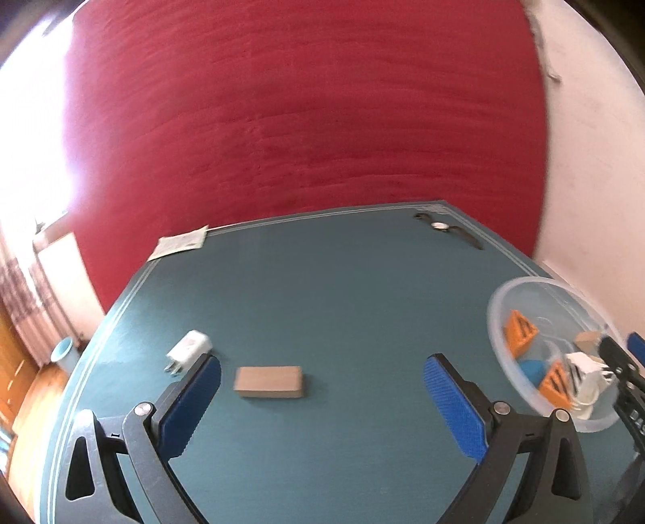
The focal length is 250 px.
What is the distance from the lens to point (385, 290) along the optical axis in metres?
0.313

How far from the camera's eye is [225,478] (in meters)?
0.137

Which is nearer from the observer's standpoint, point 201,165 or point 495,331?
point 495,331

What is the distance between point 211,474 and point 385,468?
0.134m

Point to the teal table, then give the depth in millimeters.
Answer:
[342, 290], 321 millimeters

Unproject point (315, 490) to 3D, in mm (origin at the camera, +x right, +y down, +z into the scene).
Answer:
(-6, 145, 131)

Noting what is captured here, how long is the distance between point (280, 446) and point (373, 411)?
8.0 cm

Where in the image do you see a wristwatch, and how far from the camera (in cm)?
(443, 228), 44.2 cm

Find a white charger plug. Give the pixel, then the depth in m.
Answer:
(188, 351), 0.225 m

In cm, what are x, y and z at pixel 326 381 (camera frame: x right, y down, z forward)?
(0.2, 8.7, 21.3)

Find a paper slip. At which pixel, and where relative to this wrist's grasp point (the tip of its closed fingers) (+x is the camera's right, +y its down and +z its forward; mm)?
[181, 242], offset (-336, -133, 380)

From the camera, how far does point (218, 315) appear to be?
11.87 inches

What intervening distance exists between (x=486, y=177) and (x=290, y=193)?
1.852 feet

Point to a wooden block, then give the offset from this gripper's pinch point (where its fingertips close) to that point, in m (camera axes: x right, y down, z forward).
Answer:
[269,381], offset (-0.048, 0.050, 0.071)

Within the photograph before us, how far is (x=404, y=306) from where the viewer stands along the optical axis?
28.6 cm

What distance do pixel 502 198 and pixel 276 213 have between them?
687 millimetres

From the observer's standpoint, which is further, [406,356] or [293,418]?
[406,356]

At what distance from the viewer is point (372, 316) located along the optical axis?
0.908 feet

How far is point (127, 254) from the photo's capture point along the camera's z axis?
0.581 m

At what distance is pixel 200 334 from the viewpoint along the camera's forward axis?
24.3 centimetres

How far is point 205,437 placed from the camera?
0.166 m

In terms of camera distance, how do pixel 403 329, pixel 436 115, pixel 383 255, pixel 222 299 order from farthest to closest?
pixel 436 115 > pixel 383 255 > pixel 222 299 > pixel 403 329
